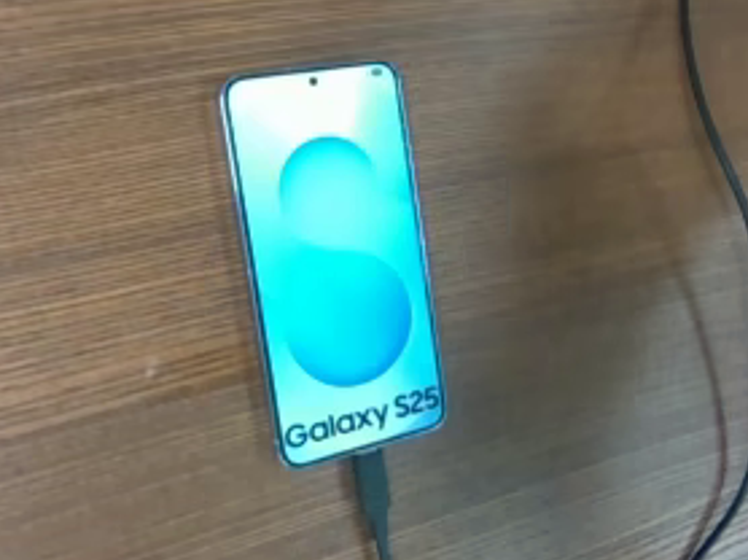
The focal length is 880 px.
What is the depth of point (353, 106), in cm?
33.0
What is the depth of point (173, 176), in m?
0.313
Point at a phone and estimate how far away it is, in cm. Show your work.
Pixel: (318, 152)
Edge pixels: (307, 72), (363, 447)
Size in pixels = sqrt((363 - 307)^2 + (447 - 72)^2) = 379 px
True size ≈ 14.3 cm
Distance = focal length * true size / size in pixels = 880 * 14.3 / 379 = 33.2 cm
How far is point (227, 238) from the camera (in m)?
0.321
